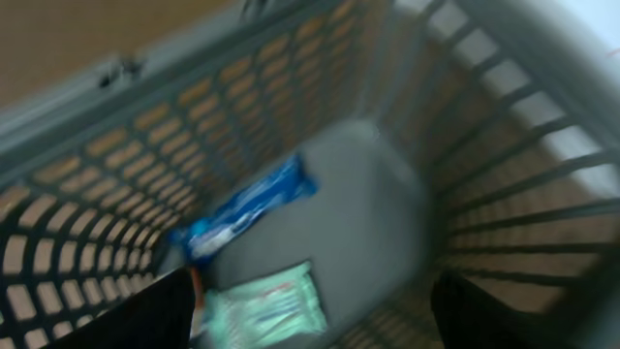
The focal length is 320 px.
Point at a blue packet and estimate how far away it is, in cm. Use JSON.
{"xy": [285, 185], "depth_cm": 41.5}
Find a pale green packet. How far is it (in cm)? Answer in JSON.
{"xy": [265, 310], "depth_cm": 38.1}
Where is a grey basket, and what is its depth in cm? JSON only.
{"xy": [366, 76], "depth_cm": 37.7}
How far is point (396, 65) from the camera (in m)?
0.347
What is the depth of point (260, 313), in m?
0.380
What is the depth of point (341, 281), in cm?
40.4
